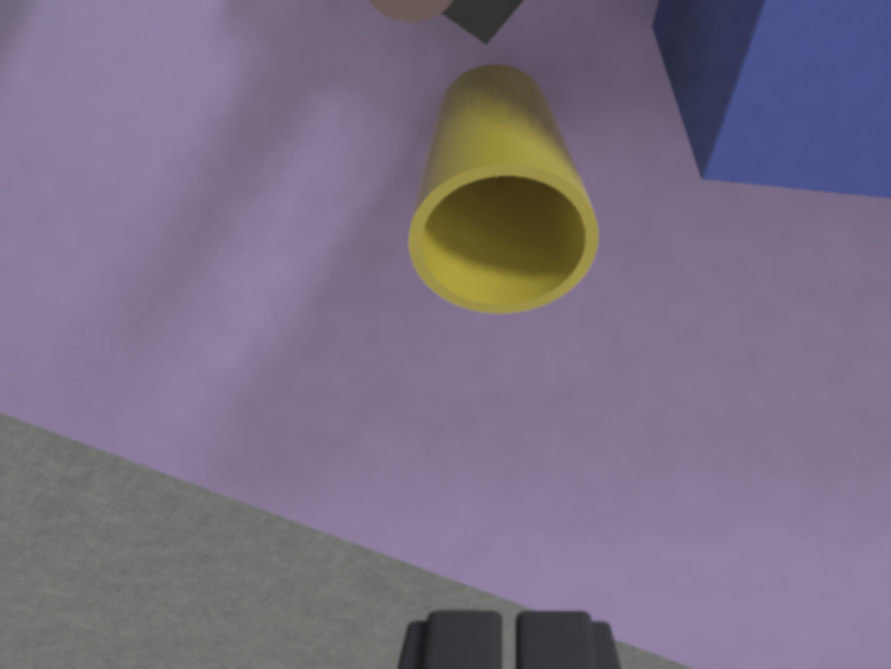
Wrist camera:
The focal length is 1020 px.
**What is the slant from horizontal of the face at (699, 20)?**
About 90 deg.

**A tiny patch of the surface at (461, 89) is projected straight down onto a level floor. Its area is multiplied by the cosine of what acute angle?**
About 82 deg.

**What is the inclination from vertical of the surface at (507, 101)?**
About 8 deg.

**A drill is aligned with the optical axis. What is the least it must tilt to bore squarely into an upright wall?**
About 46 deg.

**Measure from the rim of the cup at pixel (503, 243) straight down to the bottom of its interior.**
About 5.9 cm.

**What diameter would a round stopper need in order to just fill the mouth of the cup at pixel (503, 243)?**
About 4.1 cm.

